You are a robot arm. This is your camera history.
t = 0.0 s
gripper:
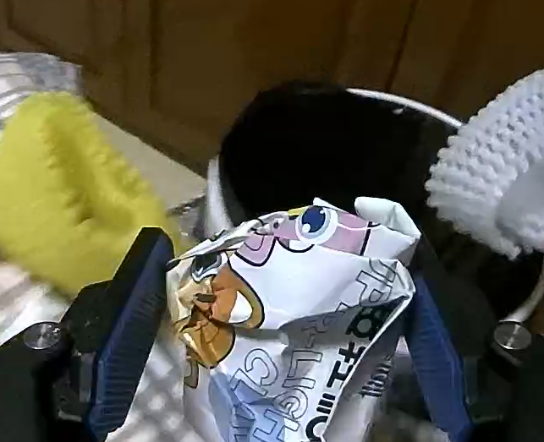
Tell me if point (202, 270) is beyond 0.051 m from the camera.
Yes.
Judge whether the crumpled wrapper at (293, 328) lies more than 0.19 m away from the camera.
No.
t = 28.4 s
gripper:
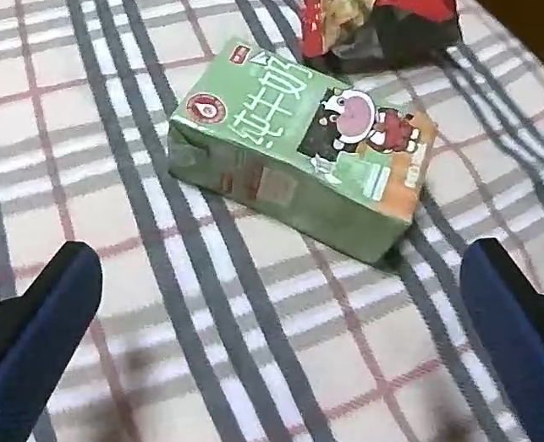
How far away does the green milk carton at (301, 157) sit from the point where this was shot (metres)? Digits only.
0.168
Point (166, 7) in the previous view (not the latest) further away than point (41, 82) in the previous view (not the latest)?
Yes.
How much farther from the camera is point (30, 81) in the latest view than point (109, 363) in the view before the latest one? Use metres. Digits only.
0.118
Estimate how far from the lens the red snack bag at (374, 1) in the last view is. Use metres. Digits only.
0.204
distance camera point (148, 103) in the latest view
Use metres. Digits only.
0.205
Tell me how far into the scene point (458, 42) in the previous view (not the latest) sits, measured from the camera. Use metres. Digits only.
0.553
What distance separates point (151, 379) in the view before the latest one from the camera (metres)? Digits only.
0.230
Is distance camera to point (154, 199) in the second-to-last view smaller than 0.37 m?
Yes.
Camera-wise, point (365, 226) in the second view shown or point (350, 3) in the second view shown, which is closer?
point (365, 226) in the second view shown
